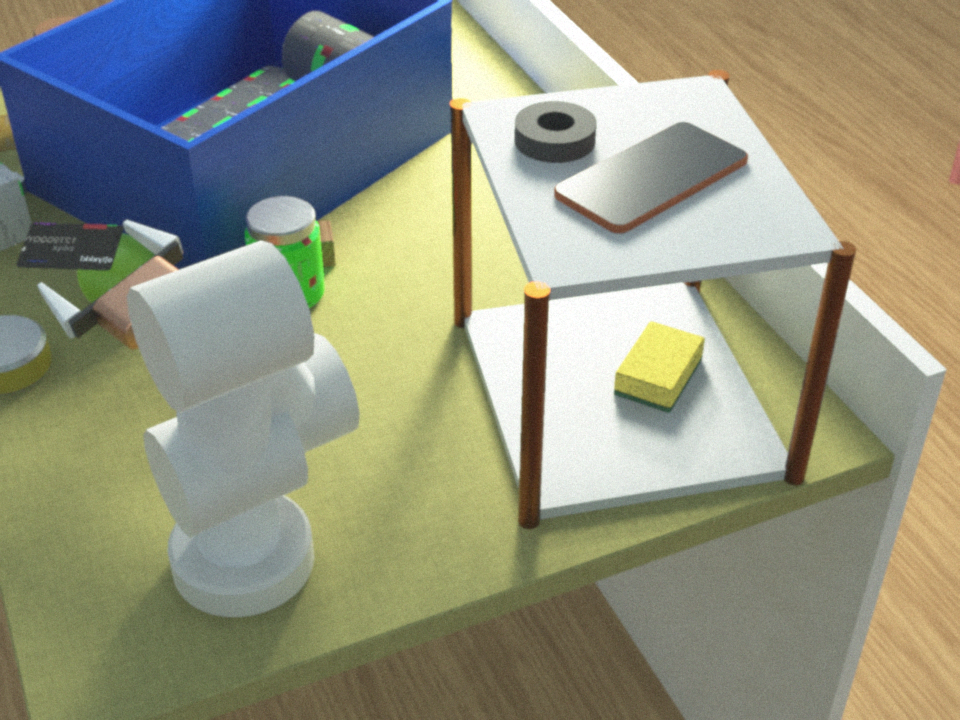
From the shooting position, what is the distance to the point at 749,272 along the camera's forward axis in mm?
1017

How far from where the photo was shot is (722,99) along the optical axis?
1192 mm

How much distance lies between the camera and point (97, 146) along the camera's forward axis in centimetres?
137.9

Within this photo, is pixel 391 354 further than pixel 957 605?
No

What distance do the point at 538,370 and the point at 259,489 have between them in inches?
8.97

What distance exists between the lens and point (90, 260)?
1.195 metres

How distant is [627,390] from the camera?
4.053 feet

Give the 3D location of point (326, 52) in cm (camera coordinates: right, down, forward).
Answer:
(-17.4, -34.9, 152.5)

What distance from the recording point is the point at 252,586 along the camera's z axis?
41.23 inches

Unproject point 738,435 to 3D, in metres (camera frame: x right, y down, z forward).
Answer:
(0.232, 0.068, 1.207)

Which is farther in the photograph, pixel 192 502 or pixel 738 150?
pixel 738 150

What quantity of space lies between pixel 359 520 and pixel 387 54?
56.7 cm

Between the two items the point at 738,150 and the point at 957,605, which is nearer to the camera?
the point at 738,150

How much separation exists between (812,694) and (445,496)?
0.556m

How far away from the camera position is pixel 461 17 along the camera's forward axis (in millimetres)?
1856

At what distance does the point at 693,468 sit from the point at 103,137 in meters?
0.679

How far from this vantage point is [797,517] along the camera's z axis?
1398 millimetres

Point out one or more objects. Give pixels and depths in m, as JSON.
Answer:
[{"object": "card", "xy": [70, 246], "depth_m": 1.206}, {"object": "sponge", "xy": [659, 366], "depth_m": 1.236}]
